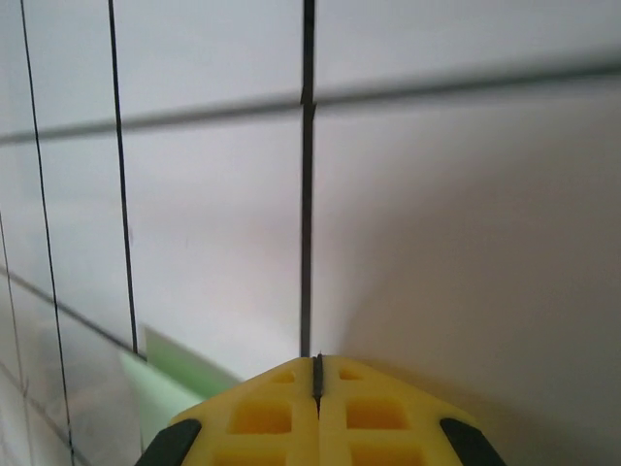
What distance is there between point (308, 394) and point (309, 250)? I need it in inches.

1.6 in

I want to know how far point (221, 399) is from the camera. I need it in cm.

7.0 cm

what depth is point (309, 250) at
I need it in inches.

4.0 in

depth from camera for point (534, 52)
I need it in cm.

6.4 cm

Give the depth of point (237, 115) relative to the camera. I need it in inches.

4.4 in

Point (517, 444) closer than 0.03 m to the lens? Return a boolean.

false

